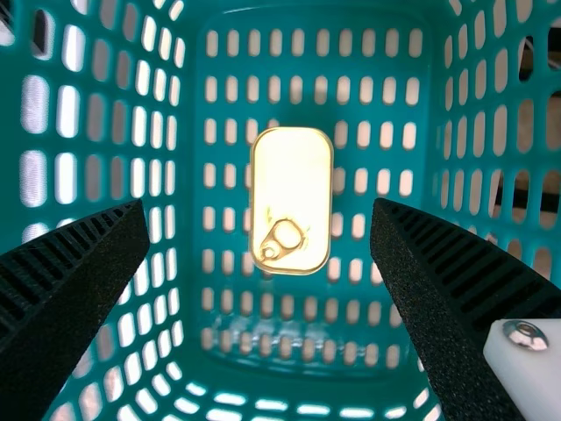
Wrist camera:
the surface at [179, 387] distance from viewpoint ... 28 centimetres.
direct distance the surface at [179, 387]–the surface at [557, 123] ... 30 centimetres.
measured depth of the surface at [390, 50] ... 27 centimetres.
the surface at [387, 356] distance from lens ... 29 centimetres.
camera depth of the surface at [557, 123] ... 15 centimetres.
the surface at [202, 161] depth (from camera) ... 30 centimetres.
